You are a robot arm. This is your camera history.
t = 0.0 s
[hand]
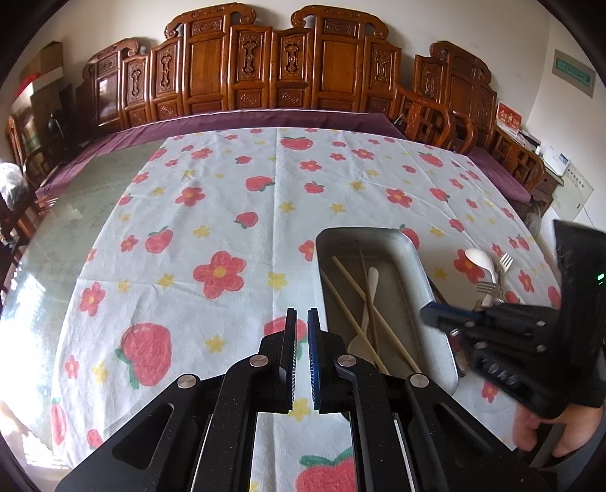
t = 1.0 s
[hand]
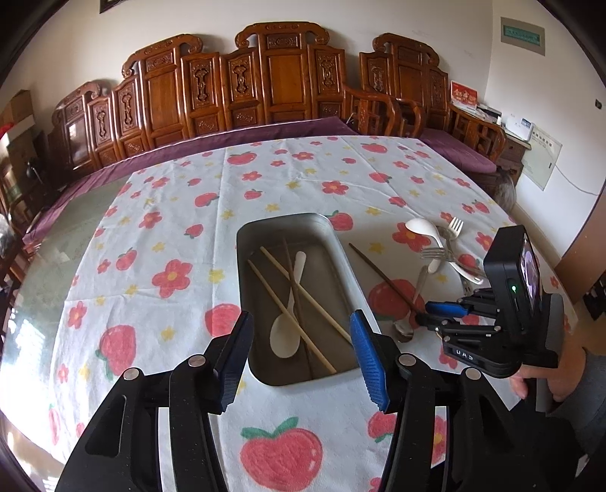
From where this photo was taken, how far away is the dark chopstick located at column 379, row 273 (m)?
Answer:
about 0.307 m
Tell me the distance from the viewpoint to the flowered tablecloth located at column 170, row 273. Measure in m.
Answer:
about 0.310 m
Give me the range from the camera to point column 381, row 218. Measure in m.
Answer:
about 0.387 m
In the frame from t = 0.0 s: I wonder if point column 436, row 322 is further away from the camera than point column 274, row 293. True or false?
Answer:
false
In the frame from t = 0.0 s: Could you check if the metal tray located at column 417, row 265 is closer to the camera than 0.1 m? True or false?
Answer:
false
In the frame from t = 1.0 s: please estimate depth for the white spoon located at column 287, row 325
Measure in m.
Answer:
about 0.246 m
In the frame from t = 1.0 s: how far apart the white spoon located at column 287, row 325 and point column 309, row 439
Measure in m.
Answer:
about 0.127 m
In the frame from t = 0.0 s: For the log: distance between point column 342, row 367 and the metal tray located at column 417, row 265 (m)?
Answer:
about 0.211 m
